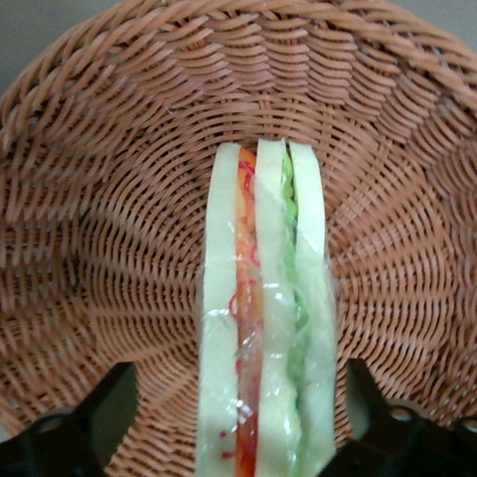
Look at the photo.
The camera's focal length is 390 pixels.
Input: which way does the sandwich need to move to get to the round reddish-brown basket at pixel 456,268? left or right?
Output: right
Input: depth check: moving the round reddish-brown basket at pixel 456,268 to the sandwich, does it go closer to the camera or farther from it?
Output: closer
